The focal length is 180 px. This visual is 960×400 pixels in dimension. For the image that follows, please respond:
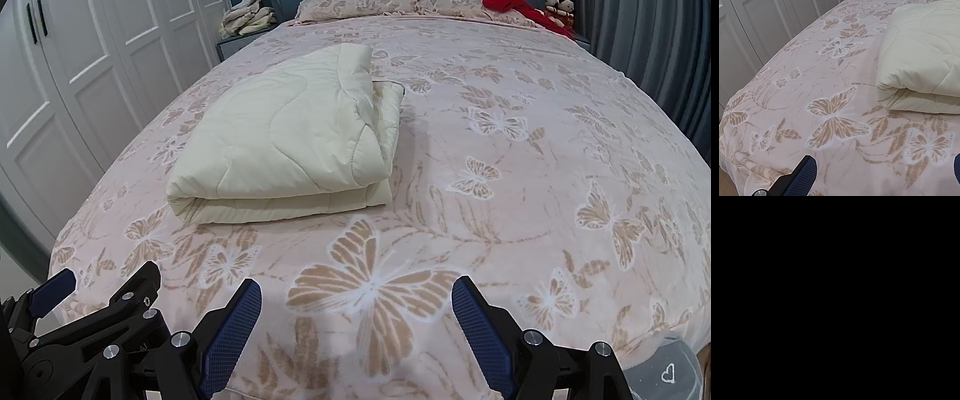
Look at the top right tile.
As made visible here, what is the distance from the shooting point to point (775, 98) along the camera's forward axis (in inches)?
15.82

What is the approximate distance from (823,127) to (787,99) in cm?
13.1

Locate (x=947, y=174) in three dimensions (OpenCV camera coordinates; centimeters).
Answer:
(12.5, 9.3, 17.9)

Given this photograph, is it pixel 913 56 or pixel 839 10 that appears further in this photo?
pixel 839 10

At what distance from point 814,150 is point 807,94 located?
13.7 centimetres

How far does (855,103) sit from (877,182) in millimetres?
147

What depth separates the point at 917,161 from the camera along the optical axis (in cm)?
20.6

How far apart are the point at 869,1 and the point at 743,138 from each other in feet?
2.44

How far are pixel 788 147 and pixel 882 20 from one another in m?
0.48

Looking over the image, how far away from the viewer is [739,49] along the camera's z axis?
1011mm

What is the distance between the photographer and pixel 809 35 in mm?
621

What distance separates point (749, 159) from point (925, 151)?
11.79 inches

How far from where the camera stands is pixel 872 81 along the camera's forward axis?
348 millimetres

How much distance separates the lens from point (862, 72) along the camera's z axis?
0.38 metres

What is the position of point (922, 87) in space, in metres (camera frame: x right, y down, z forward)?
(0.102, -0.014, 0.211)

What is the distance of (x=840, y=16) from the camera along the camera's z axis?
2.219 ft

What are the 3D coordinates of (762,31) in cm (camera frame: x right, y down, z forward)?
(-55.3, -44.4, 113.8)

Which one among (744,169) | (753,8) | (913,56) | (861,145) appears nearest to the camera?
(913,56)

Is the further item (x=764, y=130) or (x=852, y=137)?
(x=764, y=130)

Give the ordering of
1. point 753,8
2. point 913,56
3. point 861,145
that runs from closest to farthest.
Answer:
point 913,56, point 861,145, point 753,8

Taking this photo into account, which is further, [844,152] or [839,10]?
[839,10]

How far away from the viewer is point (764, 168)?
0.27 m

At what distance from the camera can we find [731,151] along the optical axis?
327mm
